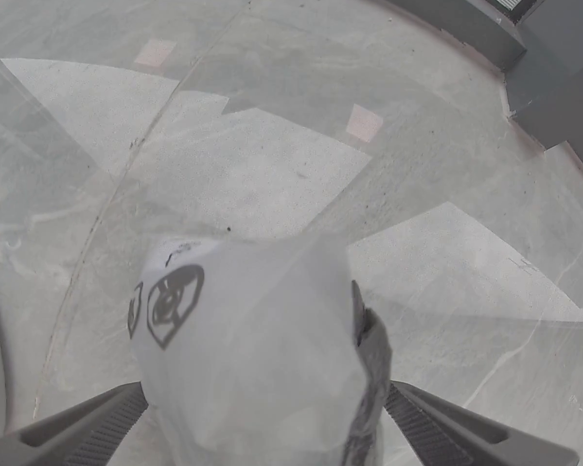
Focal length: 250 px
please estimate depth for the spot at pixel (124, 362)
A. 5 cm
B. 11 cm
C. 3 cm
B

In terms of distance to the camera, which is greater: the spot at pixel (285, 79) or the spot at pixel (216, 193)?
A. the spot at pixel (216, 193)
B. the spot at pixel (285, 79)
B

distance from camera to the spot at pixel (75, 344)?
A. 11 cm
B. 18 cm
A

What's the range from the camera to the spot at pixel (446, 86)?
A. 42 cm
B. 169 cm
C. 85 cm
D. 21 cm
D

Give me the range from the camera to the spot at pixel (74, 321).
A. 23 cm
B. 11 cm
B

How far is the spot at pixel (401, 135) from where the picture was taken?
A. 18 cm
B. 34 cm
A

